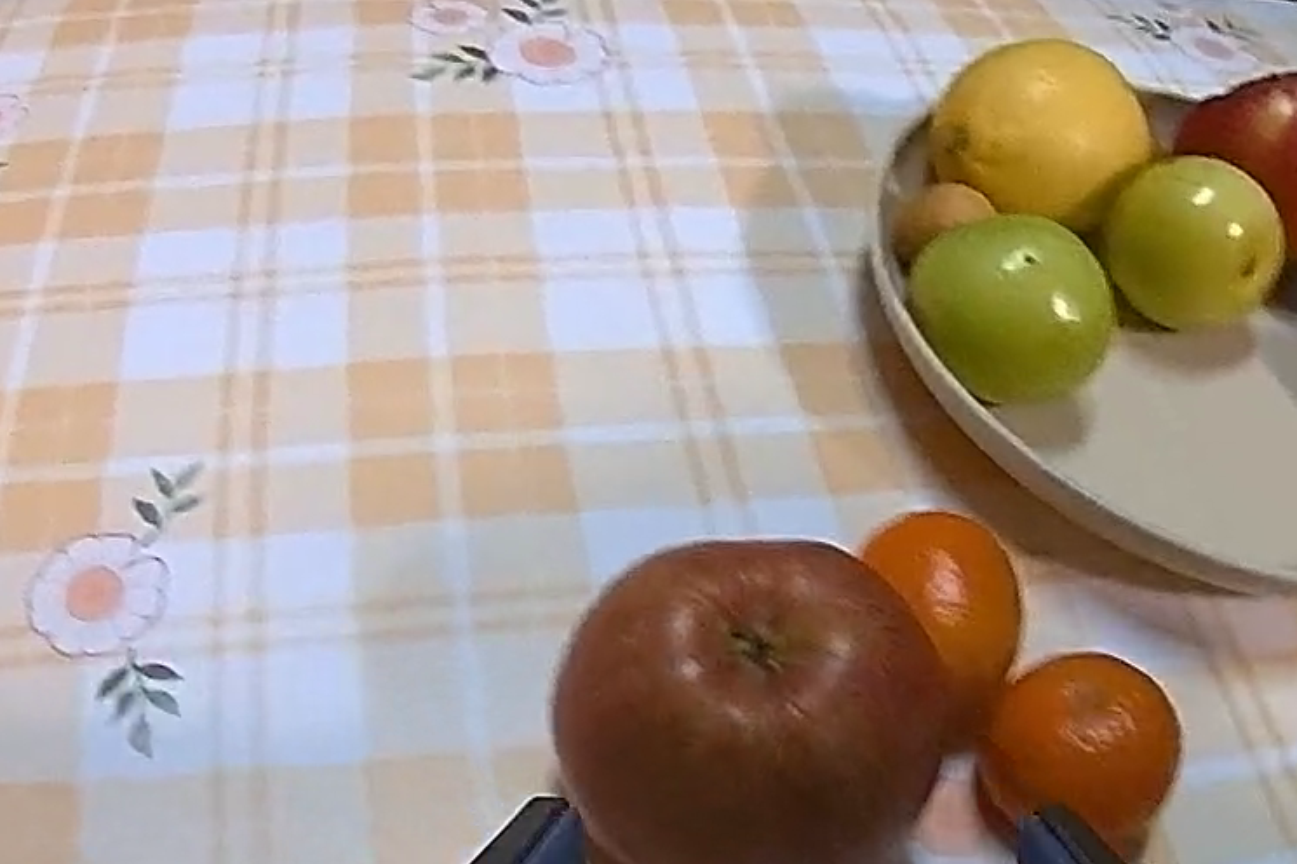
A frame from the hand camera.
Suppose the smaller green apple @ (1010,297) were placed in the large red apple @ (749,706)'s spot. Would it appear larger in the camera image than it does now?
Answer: yes
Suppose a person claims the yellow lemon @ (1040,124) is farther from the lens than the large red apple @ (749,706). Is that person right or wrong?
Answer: right
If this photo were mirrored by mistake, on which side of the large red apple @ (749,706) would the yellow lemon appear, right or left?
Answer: left
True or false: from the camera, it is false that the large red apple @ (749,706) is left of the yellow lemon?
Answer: false
